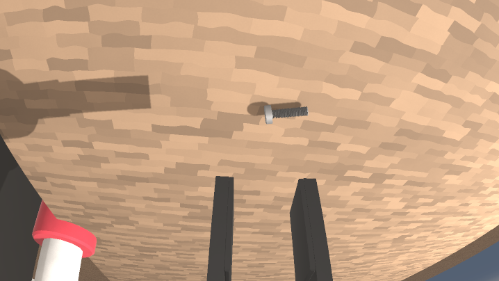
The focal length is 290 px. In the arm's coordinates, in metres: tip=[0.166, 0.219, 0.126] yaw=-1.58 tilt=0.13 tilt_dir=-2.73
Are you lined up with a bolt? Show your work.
Bolt: pixel (283, 113)
Going straight down, the gripper lands at: (252, 79)
Error right in the image ≈ 0.019 m
Error up in the image ≈ -0.020 m
Image right, in the arm's axes = (cos(yaw), sin(yaw)) = (cos(-1.58), sin(-1.58)) = (-0.009, -1.000)
Image up, in the arm's axes = (-sin(yaw), cos(yaw)) = (1.000, -0.009)
Move = error right × image right + error up × image up = 0.019 × (-0.009, -1.000) + (-0.020) × (1.000, -0.009) = (-0.020, -0.019) m
New position = tip + move = (0.166, 0.219) + (-0.020, -0.019) = (0.146, 0.200) m
Distance to move = √((-0.020)² + (-0.019)²) = 0.028 m
Lined up (within 0.02 m)? 0.028 ≥ 0.02, so no
